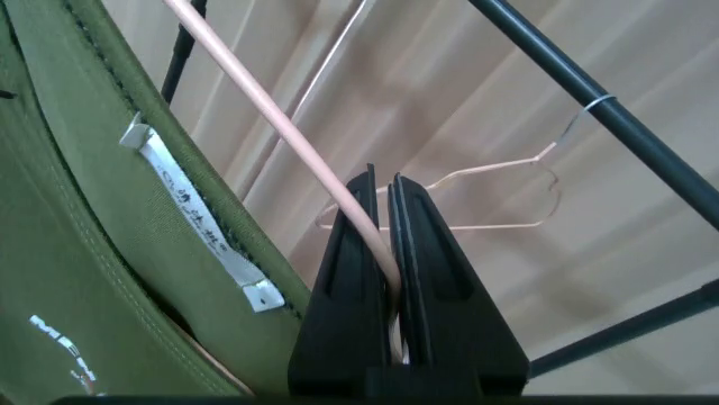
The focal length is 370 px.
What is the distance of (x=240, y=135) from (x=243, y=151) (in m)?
0.04

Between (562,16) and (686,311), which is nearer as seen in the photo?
(686,311)

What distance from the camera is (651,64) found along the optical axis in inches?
20.26

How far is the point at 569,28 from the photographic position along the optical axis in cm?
54.0

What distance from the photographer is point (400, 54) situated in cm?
68.0

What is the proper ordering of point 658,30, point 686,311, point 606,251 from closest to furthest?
point 686,311
point 658,30
point 606,251

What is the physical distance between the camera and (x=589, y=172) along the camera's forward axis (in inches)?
24.68

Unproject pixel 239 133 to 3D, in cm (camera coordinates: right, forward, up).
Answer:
(-31.7, 96.6, 18.8)

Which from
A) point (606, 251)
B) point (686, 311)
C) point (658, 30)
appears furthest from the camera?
point (606, 251)

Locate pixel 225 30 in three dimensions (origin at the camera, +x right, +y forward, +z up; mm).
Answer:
(-312, 841, 403)

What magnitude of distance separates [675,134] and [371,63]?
512mm

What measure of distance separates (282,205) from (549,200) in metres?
0.67

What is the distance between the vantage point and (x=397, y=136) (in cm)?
76.5

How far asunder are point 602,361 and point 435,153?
1.915 feet

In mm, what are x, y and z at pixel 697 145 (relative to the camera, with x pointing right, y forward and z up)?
(500, 535, 87)

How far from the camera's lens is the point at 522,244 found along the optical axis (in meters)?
0.75

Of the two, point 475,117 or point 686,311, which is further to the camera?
point 475,117

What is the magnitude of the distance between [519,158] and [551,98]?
0.384 ft

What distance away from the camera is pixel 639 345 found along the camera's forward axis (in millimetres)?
731

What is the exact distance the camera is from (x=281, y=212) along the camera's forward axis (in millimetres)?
1039

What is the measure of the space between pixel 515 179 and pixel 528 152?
6.0cm

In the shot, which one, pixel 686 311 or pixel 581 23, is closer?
pixel 686 311

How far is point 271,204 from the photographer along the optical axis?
3.431 ft
